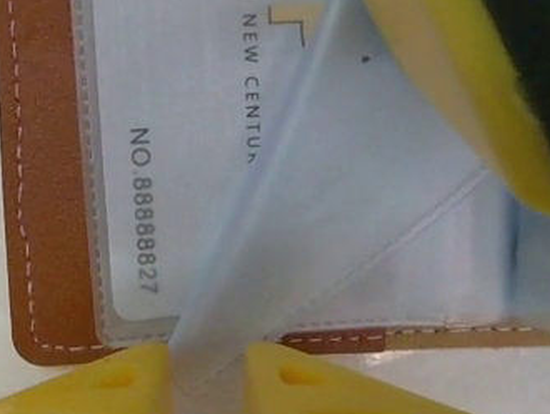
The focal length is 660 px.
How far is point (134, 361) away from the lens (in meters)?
0.084

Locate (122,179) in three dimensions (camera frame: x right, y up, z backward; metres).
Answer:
(-0.023, 0.004, -0.095)

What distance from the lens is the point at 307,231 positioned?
9.8 cm

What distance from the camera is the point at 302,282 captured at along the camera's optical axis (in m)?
0.100

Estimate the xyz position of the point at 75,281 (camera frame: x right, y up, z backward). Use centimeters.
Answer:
(-3.0, -1.1, -9.9)

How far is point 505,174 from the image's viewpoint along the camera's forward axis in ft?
0.183

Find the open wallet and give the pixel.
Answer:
(40, 100)

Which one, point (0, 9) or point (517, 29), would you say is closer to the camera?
point (517, 29)

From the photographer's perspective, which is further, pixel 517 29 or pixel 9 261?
pixel 9 261

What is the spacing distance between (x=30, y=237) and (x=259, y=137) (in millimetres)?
38

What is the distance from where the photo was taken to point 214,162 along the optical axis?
0.317 ft

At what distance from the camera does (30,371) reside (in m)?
0.106

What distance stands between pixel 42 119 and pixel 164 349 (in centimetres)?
3.8

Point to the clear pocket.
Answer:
(379, 216)

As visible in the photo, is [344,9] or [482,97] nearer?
[482,97]

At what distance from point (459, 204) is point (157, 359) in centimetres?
5.1

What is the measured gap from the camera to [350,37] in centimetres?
9.7

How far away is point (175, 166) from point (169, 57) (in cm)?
1.6

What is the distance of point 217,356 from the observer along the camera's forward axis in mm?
100
